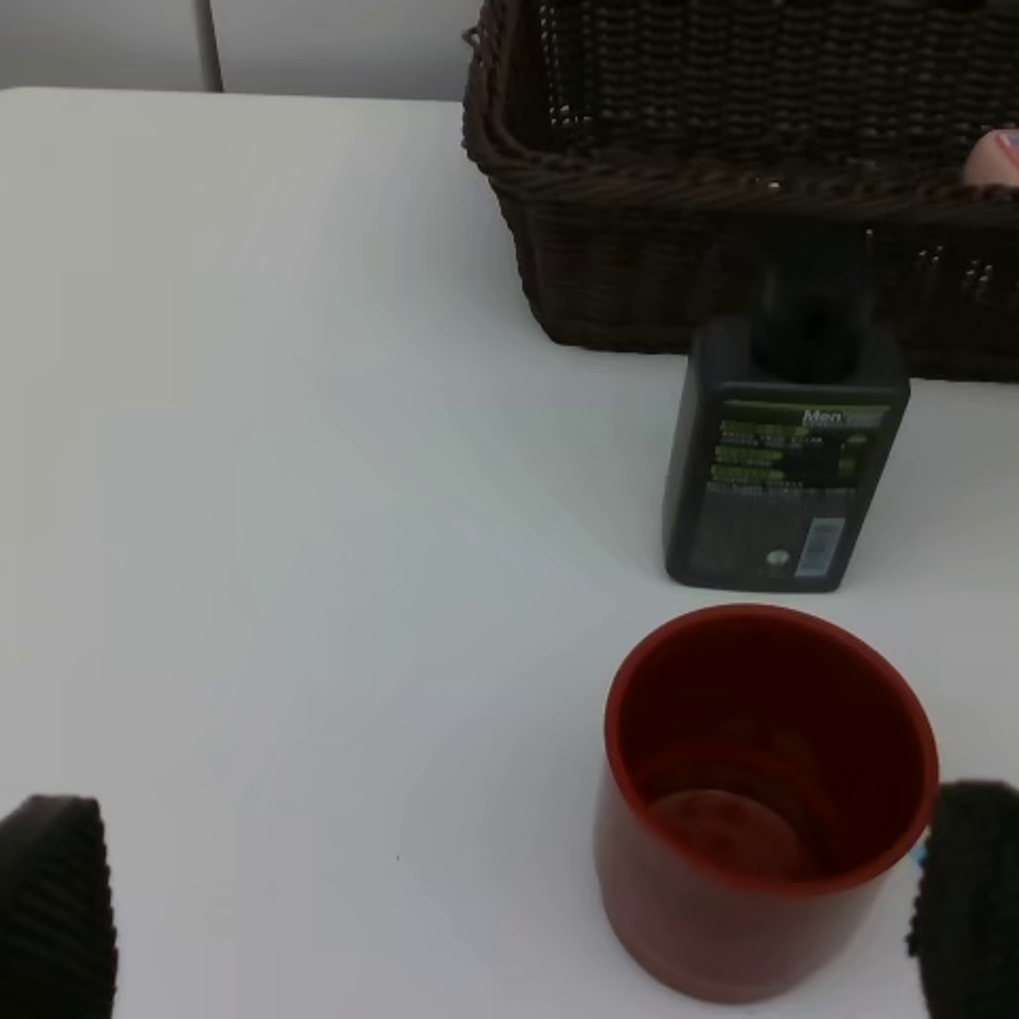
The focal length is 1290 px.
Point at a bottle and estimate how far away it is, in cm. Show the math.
Location: (795, 387)
Edges: (683, 403), (889, 443)
Span in the image = sqrt((889 - 683)^2 + (443 - 403)^2) = 210 px
Real span ≈ 6.5 cm
Distance from the camera = focal length * real span / span in the image = 1290 * 6.5 / 210 = 39.9 cm
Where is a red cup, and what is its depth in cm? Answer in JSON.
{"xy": [771, 780], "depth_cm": 40.4}
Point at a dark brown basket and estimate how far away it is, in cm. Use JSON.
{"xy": [644, 132], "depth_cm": 63.5}
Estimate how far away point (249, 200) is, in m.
0.622
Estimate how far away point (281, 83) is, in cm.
70.4
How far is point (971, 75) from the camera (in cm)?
61.1
